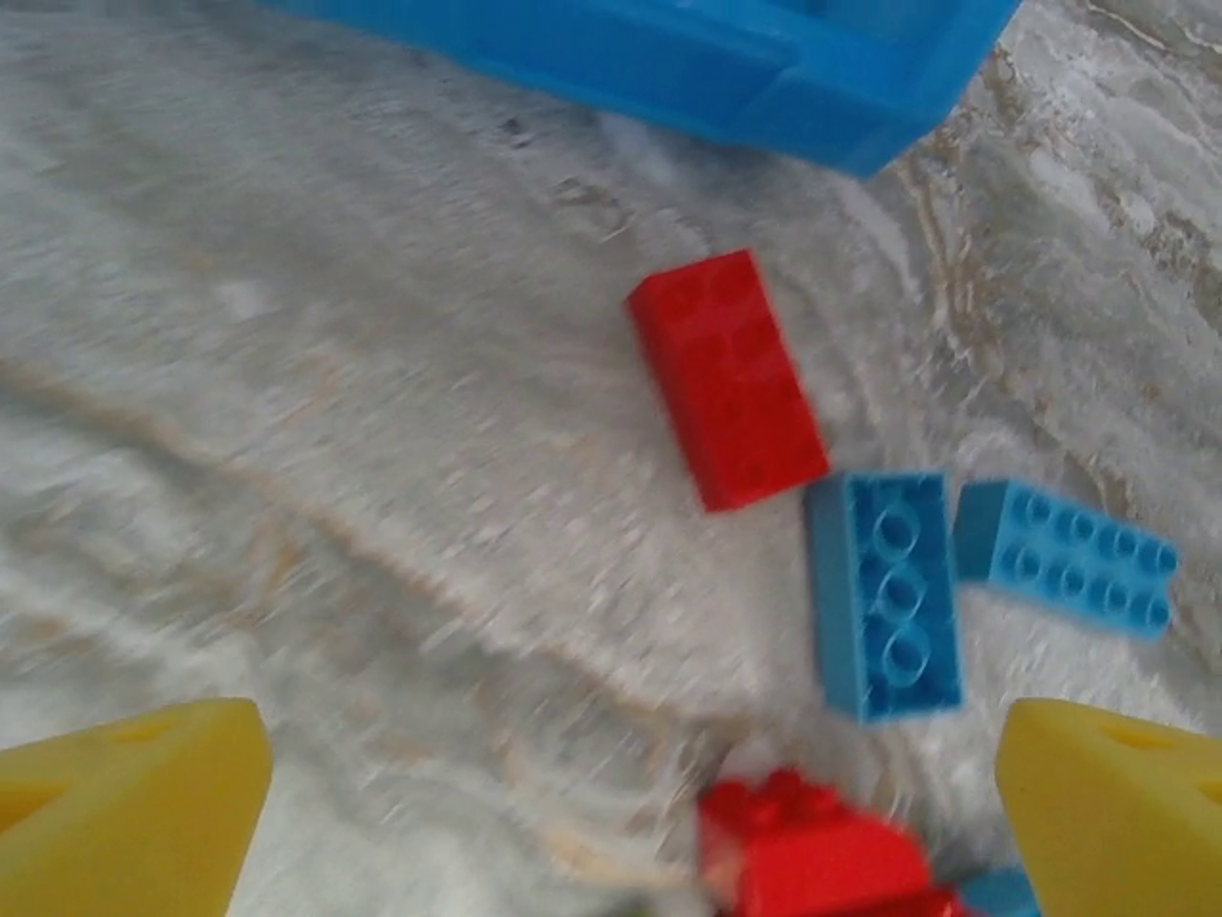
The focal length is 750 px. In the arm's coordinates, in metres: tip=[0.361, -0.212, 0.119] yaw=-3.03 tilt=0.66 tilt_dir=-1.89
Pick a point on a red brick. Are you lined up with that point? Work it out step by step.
Red brick: pixel (726, 379)
Where the gripper would land if lowered vertically: (507, 656)
Offset right in the image ≈ 0.051 m
Offset up in the image ≈ 0.070 m
Image right, in the arm's axes = (cos(yaw), sin(yaw)) = (cos(-3.03), sin(-3.03)) = (-0.994, -0.111)
Image up, in the arm's axes = (-sin(yaw), cos(yaw)) = (0.111, -0.994)
Move = offset right × image right + offset up × image up = 0.051 × (-0.994, -0.111) + 0.070 × (0.111, -0.994) = (-0.043, -0.075) m
Goal = tip + move = (0.361, -0.212) + (-0.043, -0.075) = (0.318, -0.287) m
Distance to move = √((-0.043)² + (-0.075)²) = 0.086 m
Lined up (within 0.02 m)? 0.086 ≥ 0.02, so no
